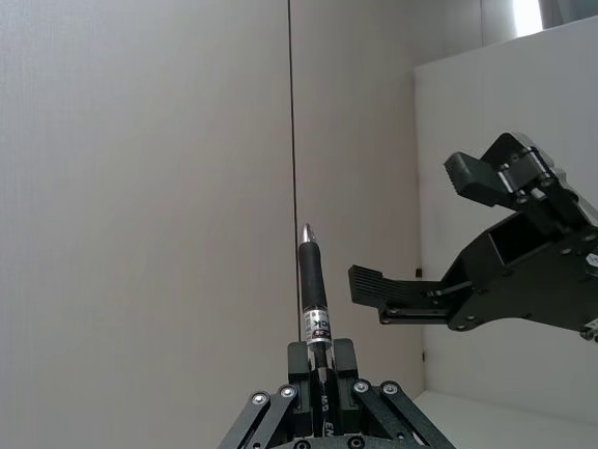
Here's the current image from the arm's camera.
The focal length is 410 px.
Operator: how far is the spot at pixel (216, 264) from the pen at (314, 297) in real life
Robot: 0.284 m
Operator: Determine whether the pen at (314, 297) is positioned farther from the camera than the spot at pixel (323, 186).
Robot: no
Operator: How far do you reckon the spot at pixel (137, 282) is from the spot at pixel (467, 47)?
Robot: 1.158 m
